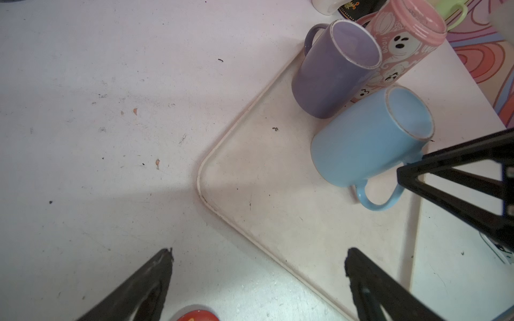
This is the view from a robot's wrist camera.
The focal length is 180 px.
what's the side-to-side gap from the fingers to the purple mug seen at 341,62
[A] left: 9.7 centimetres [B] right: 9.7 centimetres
B
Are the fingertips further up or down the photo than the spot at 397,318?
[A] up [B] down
A
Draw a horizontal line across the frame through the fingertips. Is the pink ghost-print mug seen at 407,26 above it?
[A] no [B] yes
B
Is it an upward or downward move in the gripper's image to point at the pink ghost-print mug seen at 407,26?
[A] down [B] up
B
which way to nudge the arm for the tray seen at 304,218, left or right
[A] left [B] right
B
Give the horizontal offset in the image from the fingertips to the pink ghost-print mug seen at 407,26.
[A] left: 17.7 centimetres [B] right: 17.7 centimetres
B
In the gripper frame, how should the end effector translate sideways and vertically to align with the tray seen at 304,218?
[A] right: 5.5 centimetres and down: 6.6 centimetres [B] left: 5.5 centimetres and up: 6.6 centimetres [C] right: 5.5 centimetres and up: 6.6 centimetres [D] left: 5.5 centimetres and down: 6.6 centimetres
A
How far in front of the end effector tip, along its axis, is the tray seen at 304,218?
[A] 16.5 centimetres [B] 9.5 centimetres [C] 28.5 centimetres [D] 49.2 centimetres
B
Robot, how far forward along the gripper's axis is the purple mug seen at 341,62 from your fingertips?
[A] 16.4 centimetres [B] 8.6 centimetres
A
